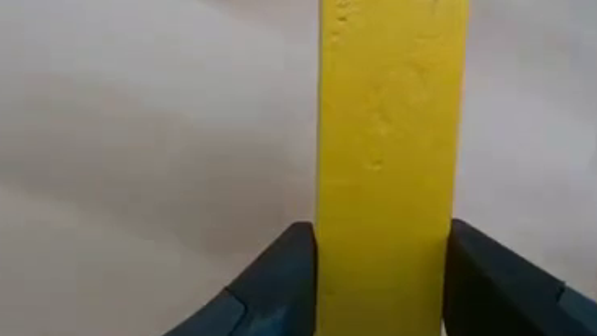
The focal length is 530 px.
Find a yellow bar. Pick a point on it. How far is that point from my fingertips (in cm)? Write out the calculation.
Where the fingertips would meet: at (385, 246), depth ≈ 10.9 cm
Yellow bar: at (392, 156), depth ≈ 9.2 cm
Ahead = object depth - fingertip depth = 9.2 - 10.9 = -1.7 cm
Right of the fingertips ≈ -0.1 cm
Down from the fingertips ≈ -1.8 cm
Straight-line distance = sqrt(ahead^2 + right^2 + down^2) = sqrt((-1.7)^2 + (-0.1)^2 + (-1.8)^2) = 2.5 cm
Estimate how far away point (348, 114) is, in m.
0.09
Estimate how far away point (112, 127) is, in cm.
20.1
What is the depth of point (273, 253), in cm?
8.5
